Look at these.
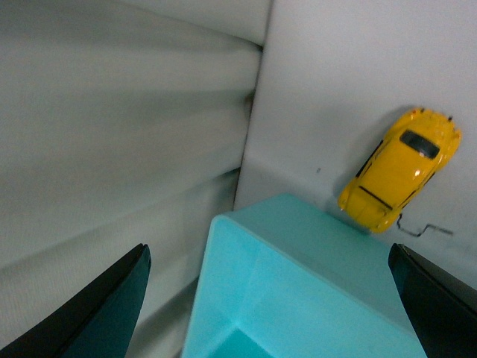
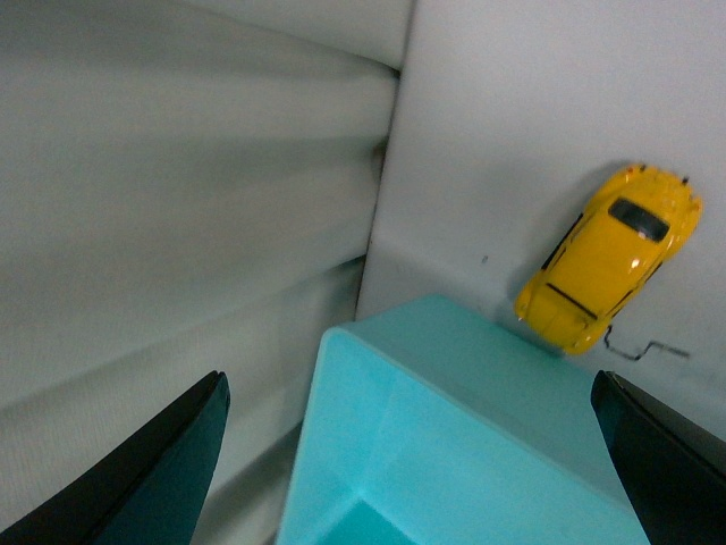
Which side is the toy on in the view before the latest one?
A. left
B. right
B.
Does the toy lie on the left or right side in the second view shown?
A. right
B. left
A.
